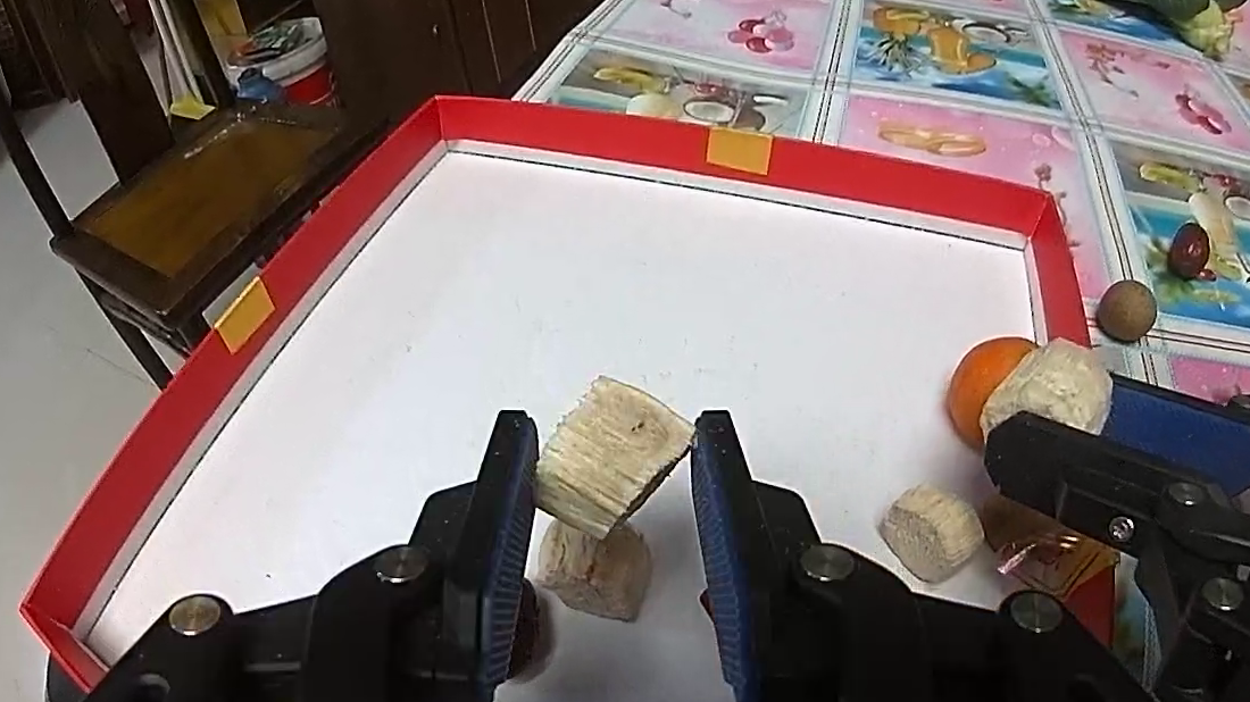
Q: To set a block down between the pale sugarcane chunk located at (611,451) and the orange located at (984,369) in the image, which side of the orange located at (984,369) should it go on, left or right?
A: Left.
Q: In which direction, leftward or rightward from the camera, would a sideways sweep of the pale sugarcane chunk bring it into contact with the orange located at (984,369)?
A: Rightward.
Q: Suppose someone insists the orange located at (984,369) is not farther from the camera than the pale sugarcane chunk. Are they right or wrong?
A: Wrong.
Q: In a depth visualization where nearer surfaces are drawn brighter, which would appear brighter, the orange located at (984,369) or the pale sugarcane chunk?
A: The pale sugarcane chunk.
